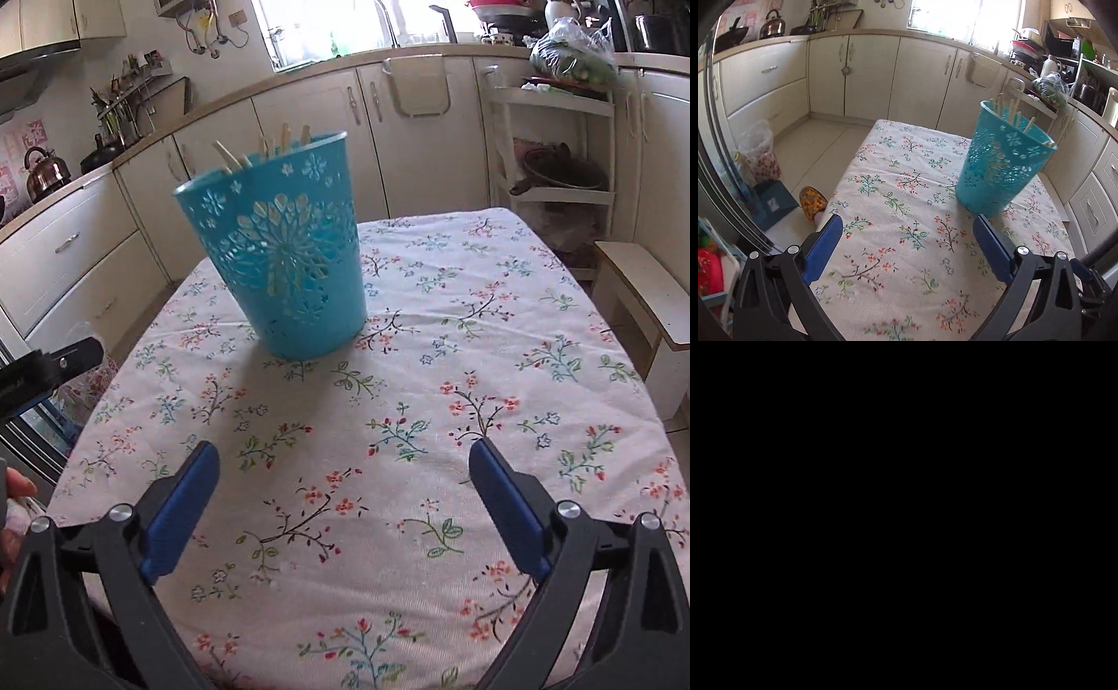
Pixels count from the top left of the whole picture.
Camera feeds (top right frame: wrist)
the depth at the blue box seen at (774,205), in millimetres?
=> 578
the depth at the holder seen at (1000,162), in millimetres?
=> 177
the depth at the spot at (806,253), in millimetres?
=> 64
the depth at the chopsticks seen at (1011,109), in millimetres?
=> 218
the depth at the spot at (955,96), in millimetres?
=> 980
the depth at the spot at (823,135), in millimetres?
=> 1077
